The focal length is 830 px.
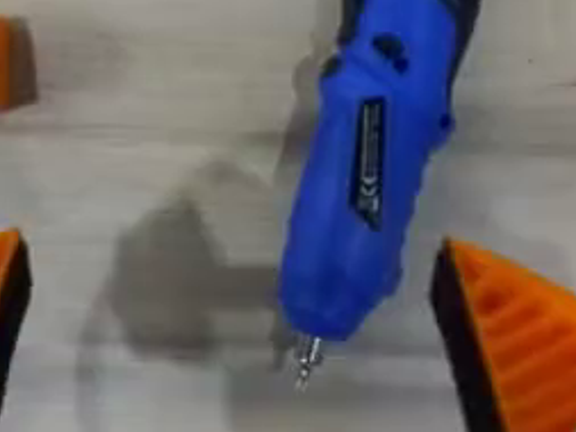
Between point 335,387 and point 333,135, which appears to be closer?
point 333,135

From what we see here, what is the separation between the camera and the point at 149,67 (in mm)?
355

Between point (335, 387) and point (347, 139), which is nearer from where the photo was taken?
point (347, 139)

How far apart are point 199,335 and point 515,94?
0.171 m

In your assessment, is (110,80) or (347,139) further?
(110,80)

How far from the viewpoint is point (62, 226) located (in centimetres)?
35.6

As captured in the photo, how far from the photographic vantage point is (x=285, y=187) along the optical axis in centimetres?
36.1

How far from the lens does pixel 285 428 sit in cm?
36.5

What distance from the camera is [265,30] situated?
0.357m

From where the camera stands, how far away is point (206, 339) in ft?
1.186

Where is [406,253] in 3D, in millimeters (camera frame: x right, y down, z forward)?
(50, 16, 364)

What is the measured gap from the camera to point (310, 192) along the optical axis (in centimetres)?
32.3

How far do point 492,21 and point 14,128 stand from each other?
210mm

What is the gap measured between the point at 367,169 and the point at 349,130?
0.016 m

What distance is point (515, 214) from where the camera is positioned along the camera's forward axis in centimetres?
36.6

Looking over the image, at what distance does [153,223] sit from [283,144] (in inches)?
2.60

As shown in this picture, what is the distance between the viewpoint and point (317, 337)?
33.8 centimetres

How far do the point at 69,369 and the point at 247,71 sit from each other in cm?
15.2

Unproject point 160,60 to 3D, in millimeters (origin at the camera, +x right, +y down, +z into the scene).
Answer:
(-55, -67, 356)

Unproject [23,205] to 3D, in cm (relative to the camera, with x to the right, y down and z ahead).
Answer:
(-11.6, -0.4, 35.5)

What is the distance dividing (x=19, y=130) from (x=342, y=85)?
0.142 metres
